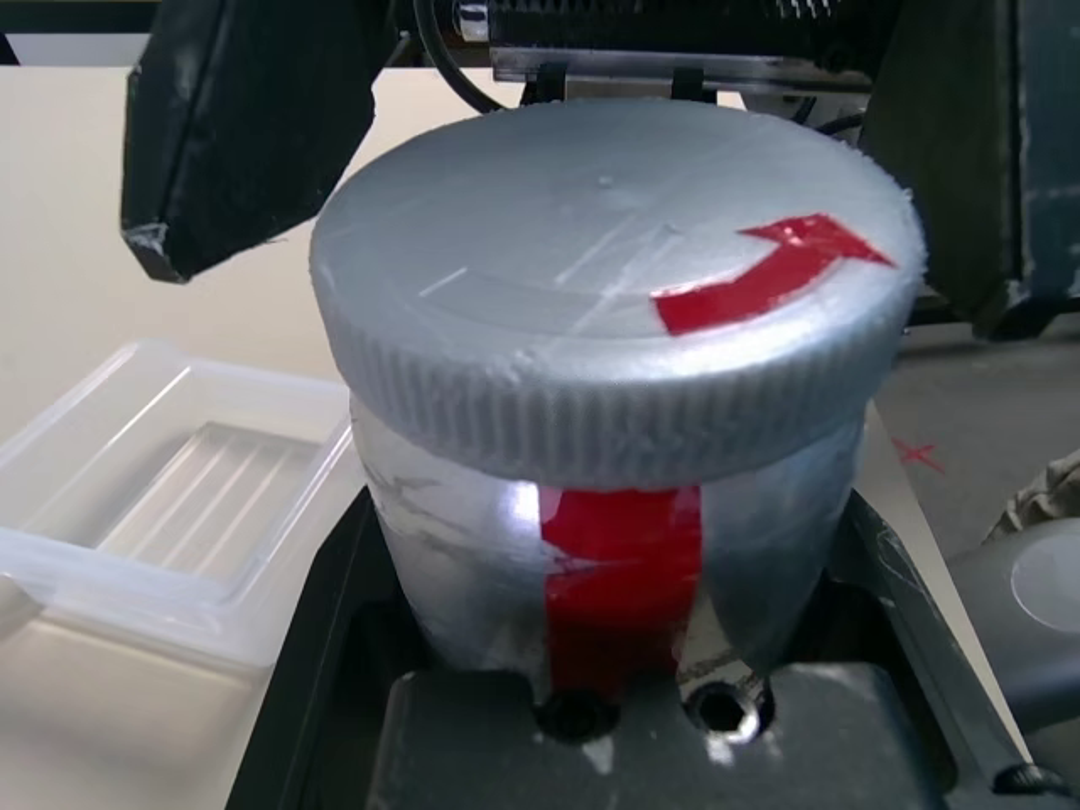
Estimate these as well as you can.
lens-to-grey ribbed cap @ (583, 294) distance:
55 millimetres
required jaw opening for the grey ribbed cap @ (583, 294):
52 millimetres
